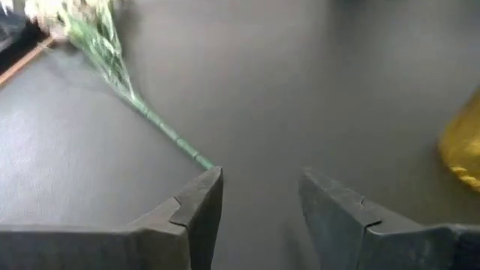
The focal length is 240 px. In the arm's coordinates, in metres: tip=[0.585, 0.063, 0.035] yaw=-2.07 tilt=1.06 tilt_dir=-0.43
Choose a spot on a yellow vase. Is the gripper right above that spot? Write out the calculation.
Yellow vase: pixel (459, 145)
Going straight down, the gripper lands at: (268, 214)
Gap right in the image ≈ 0.109 m
Gap up in the image ≈ 0.026 m
Image right, in the arm's axes = (cos(yaw), sin(yaw)) = (cos(-2.07), sin(-2.07)) = (-0.479, -0.878)
Image up, in the arm's axes = (-sin(yaw), cos(yaw)) = (0.878, -0.479)
Move = gap right × image right + gap up × image up = 0.109 × (-0.479, -0.878) + 0.026 × (0.878, -0.479) = (-0.029, -0.108) m
New position = tip + move = (0.585, 0.063) + (-0.029, -0.108) = (0.556, -0.045) m
Length of the move = √((-0.029)² + (-0.108)²) = 0.112 m
Lined up (within 0.02 m)? 0.112 ≥ 0.02, so no
